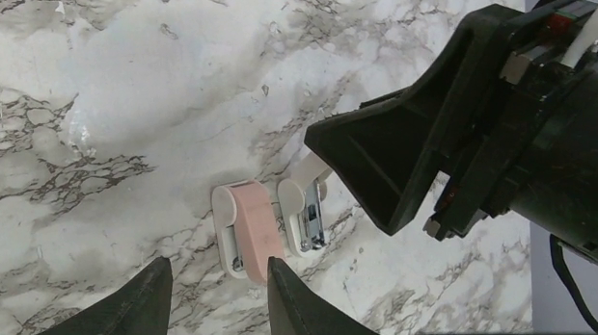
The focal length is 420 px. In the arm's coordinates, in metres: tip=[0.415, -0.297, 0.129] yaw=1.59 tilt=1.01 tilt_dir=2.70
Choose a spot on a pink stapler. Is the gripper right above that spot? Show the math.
Pink stapler: pixel (245, 223)
Where the gripper would land: (111, 245)
Error right in the image: about 0.070 m
Error up in the image: about 0.012 m
Image right, in the arm's axes = (cos(yaw), sin(yaw)) = (cos(1.59), sin(1.59)) = (-0.019, 1.000)
Image up, in the arm's axes = (-sin(yaw), cos(yaw)) = (-1.000, -0.019)
Move = error right * image right + error up * image up = 0.070 * (-0.019, 1.000) + 0.012 * (-1.000, -0.019) = (-0.013, 0.070) m
Target = tip + move = (0.415, -0.297) + (-0.013, 0.070) = (0.402, -0.227) m
Distance to move = sqrt((-0.013)^2 + 0.070^2) = 0.071 m
Lined up (within 0.02 m)? 0.071 >= 0.02, so no
